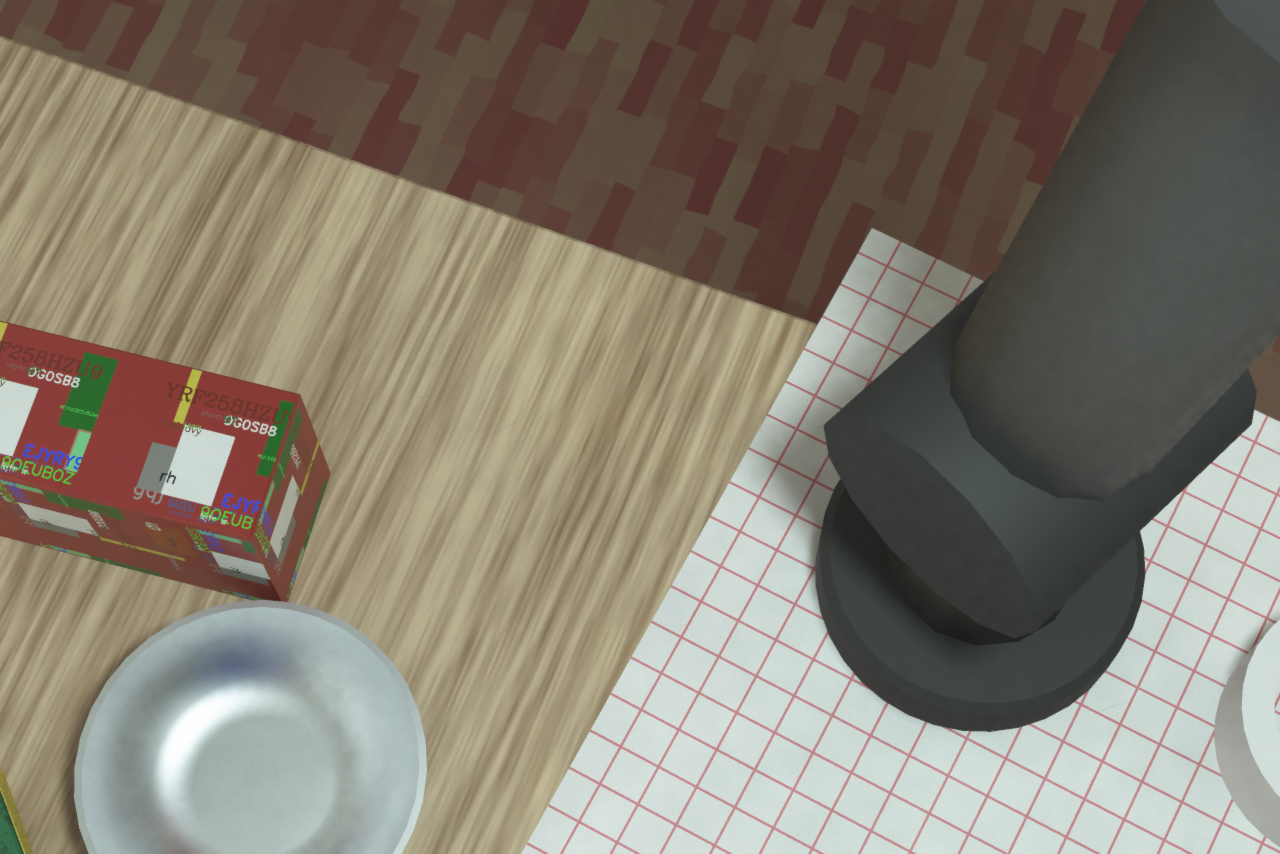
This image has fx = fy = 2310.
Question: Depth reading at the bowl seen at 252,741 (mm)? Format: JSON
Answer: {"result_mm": 943}

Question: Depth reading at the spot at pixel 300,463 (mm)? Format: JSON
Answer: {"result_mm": 931}

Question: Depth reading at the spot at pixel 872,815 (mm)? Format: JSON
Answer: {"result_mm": 933}

